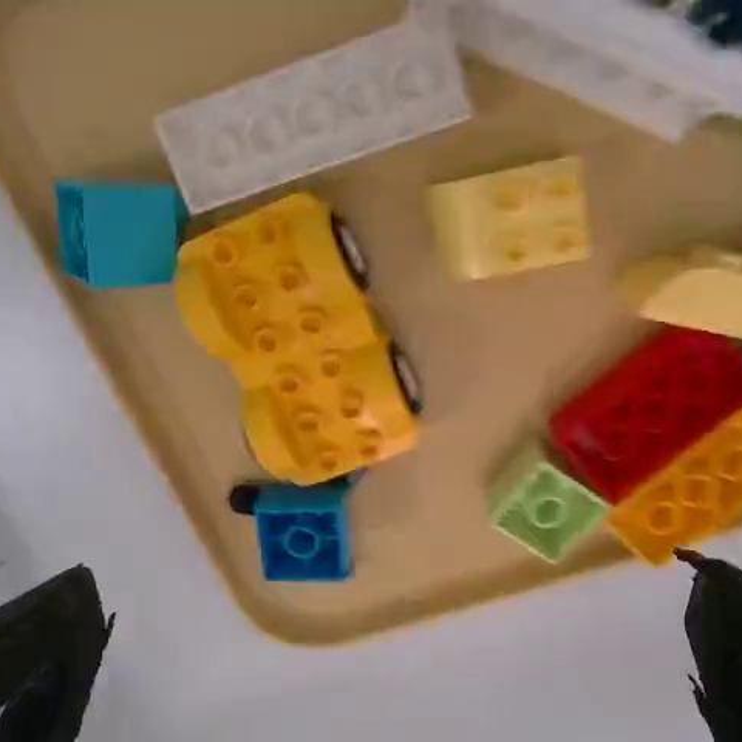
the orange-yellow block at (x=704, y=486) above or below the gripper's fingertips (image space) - above
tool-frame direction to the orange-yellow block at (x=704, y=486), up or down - down
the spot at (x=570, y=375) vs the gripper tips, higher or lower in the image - higher
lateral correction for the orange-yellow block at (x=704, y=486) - right: 4 inches
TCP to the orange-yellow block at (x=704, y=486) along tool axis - 4 inches
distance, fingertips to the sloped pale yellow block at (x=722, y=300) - 6 inches
